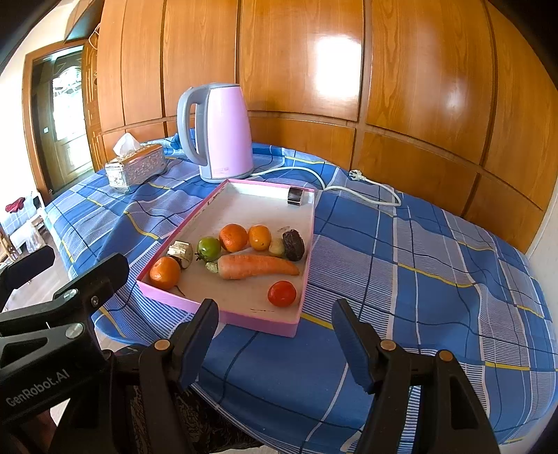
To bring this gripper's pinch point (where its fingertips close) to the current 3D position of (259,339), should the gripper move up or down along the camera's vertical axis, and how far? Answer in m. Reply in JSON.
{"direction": "down", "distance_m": 0.060}

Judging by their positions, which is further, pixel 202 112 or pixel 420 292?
pixel 202 112

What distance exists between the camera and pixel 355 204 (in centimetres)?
41.8

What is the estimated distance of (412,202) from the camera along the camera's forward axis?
463mm

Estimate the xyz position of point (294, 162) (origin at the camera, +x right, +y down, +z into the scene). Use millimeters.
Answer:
(57, -236, 592)

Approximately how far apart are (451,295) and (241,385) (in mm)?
322

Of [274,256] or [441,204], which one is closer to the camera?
[274,256]

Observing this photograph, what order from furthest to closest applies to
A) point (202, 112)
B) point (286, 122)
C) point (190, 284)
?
point (286, 122) > point (202, 112) > point (190, 284)

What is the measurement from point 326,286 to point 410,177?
1.513 ft

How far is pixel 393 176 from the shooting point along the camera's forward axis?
520 mm

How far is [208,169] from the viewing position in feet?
1.560

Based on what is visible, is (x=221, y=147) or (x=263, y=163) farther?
(x=263, y=163)

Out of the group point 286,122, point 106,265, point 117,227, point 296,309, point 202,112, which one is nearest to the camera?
point 106,265

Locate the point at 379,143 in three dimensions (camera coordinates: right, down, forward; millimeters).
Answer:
(285, -273, 485)

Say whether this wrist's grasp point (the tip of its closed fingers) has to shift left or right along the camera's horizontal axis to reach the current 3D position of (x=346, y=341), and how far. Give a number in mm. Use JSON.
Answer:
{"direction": "right", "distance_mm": 33}

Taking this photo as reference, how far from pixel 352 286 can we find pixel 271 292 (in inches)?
4.39

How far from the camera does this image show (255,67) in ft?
1.586

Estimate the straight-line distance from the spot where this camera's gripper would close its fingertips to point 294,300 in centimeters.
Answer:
11.0

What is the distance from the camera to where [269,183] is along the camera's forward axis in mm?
426

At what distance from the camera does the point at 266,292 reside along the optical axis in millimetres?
248

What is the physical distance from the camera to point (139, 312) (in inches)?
8.70

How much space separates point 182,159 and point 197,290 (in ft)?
1.867

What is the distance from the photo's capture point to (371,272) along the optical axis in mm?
284

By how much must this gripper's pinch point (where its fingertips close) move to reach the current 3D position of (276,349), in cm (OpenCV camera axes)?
(0.1, 6.7, 6.5)

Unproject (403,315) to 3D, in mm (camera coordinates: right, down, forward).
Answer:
(162, 90, 225)

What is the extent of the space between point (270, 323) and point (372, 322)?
0.404ft

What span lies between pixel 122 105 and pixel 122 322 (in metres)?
1.173
